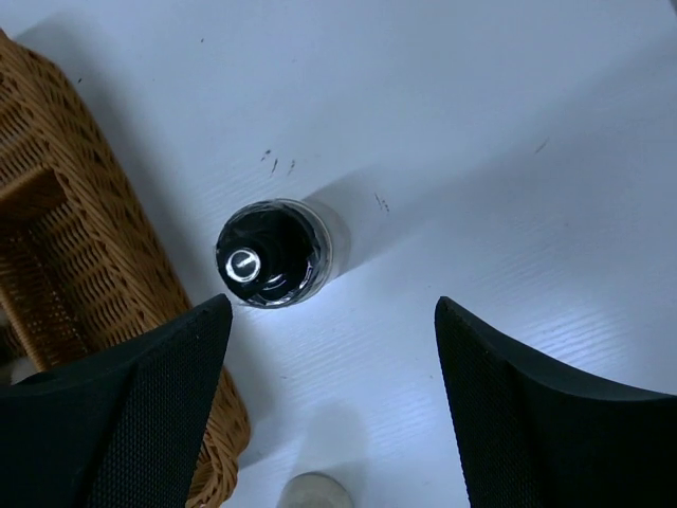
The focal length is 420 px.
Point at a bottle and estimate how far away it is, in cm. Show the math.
Pixel: (280, 248)
Edges: (281, 199), (281, 306)
Size in the image = 306 - 199 = 107 px
Physical size ≈ 5.6 cm
Distance from the camera = focal length · physical size / size in the image = 420 · 5.6 / 107 = 22.0 cm
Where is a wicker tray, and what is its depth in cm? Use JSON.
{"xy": [88, 279], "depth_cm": 34.6}
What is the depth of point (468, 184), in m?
0.304
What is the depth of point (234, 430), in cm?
31.1
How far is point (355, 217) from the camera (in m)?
0.318
